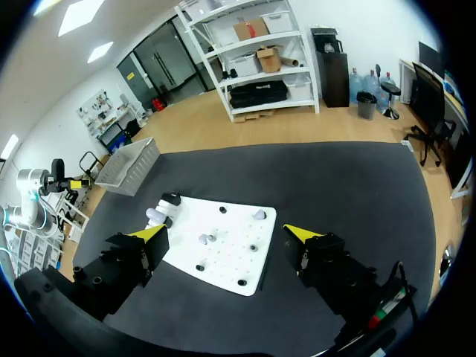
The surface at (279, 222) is 0.0 inches above the table.
